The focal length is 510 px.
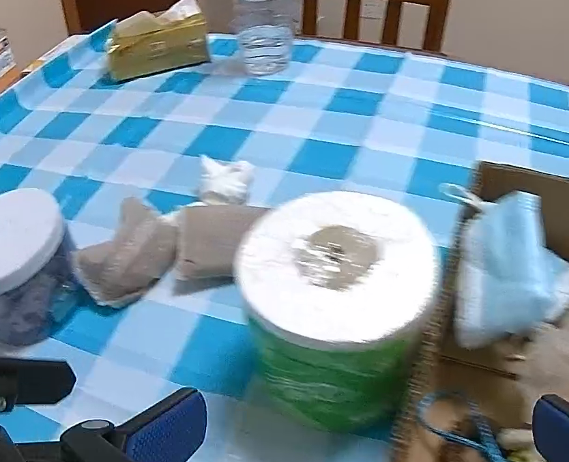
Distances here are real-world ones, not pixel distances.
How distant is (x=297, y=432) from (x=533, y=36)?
2018 millimetres

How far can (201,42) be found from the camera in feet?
2.000

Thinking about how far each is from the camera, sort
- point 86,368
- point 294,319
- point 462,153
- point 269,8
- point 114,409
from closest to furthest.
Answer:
1. point 294,319
2. point 114,409
3. point 86,368
4. point 462,153
5. point 269,8

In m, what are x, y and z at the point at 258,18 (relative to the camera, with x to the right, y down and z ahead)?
(-0.036, -0.240, 0.543)

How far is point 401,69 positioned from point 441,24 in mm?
350

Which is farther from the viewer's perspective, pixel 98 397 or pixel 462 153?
pixel 462 153

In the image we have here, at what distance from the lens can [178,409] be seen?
127 millimetres

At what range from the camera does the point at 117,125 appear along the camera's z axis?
1.760 ft

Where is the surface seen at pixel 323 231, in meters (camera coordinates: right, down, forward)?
(0.019, 0.000, 0.251)

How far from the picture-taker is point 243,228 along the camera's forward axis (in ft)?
1.204

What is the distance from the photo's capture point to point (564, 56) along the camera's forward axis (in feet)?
5.829

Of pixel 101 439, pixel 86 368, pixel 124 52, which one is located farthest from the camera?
pixel 124 52

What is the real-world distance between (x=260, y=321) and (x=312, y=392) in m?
0.049

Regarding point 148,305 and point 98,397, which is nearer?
point 98,397

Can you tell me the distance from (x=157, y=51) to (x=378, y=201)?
454 millimetres

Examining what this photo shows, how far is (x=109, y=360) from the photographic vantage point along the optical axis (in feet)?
1.041

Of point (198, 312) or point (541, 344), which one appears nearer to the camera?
point (541, 344)

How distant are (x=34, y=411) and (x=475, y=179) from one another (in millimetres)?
326

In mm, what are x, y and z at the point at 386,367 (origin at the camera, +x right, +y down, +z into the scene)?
(46, 62, 223)

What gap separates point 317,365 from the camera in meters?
0.219

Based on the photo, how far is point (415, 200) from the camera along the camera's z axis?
1.341 ft

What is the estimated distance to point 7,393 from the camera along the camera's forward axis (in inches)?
5.63

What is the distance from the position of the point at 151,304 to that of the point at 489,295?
22.8 cm
